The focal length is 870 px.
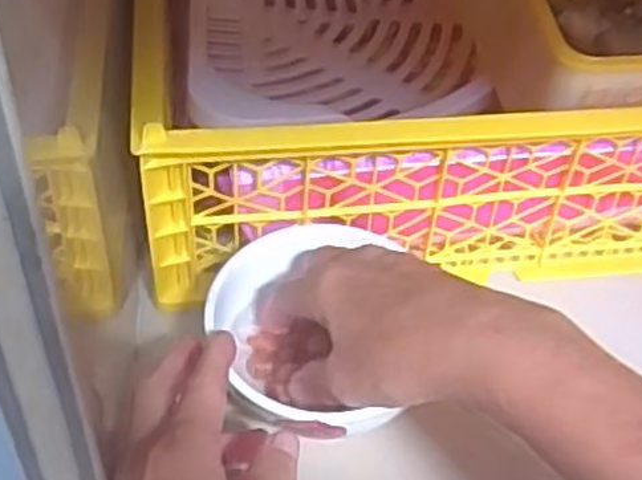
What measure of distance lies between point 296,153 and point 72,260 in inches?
5.46

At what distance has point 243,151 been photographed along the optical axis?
16.52 inches

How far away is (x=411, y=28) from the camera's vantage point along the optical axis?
2.186 feet

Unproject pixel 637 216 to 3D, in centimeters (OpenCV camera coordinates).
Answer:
(19.0, -1.4, 52.0)

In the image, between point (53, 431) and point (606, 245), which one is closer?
point (53, 431)

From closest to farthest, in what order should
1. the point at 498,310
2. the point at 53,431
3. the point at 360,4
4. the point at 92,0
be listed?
the point at 53,431, the point at 498,310, the point at 92,0, the point at 360,4

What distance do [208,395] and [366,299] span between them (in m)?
0.07

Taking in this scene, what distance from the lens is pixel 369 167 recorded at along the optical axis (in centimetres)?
44.7

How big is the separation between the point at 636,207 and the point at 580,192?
0.05 metres

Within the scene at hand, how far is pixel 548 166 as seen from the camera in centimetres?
46.8

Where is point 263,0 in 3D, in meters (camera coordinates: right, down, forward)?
(-0.045, -0.188, 0.672)

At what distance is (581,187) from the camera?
0.49 m

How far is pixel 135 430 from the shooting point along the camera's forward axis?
1.138ft

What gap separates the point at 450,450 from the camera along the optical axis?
428 mm

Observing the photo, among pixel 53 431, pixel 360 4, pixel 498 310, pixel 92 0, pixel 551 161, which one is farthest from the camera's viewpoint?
pixel 360 4

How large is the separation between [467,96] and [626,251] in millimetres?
138

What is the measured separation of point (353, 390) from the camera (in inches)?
14.09

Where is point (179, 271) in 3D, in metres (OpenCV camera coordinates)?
(-0.079, 0.017, 0.485)

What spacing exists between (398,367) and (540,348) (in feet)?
0.19

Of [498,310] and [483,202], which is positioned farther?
[483,202]

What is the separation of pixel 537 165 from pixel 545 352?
0.18m

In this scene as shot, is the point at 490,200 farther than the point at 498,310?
Yes

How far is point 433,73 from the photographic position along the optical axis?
0.63 metres
